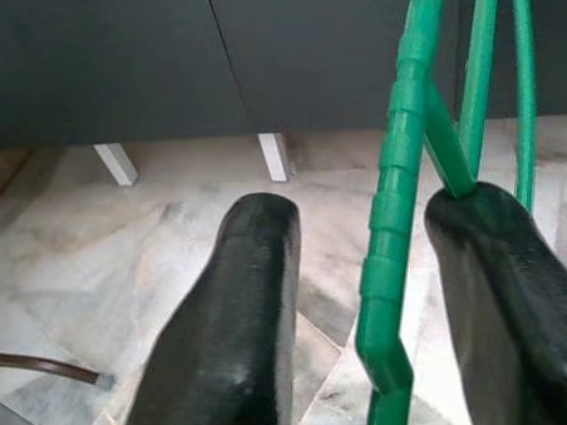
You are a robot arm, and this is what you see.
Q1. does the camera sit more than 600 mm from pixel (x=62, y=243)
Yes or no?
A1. yes

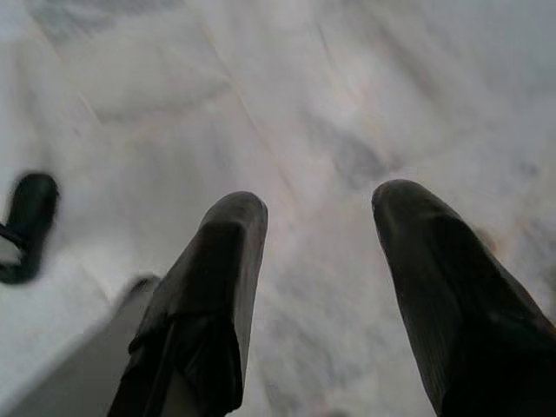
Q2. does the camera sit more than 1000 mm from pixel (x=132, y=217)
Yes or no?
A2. no

